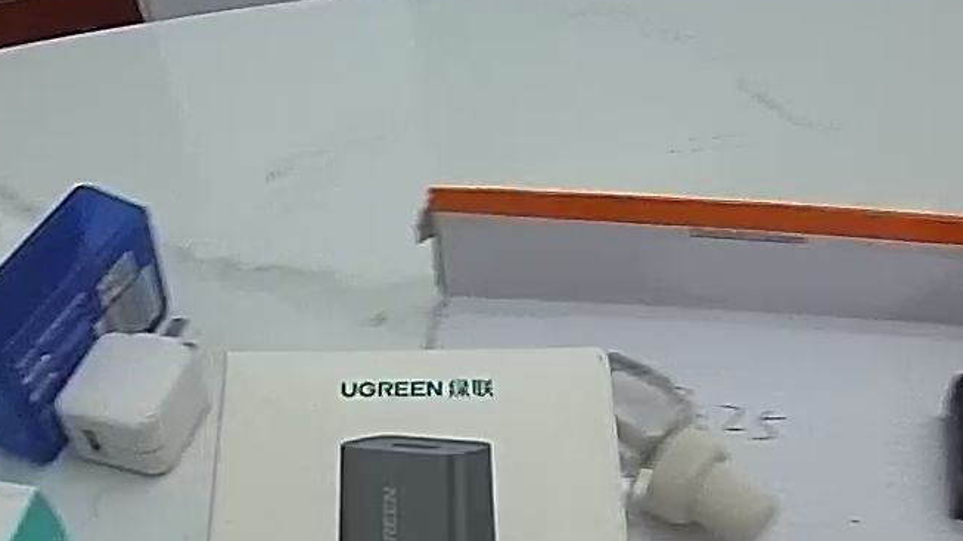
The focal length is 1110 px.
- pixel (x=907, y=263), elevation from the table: 3.1 centimeters
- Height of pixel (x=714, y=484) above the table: 2.9 centimeters
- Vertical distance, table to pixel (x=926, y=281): 2.4 centimeters
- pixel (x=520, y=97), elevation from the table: 0.0 centimeters
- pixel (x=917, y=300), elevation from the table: 1.6 centimeters
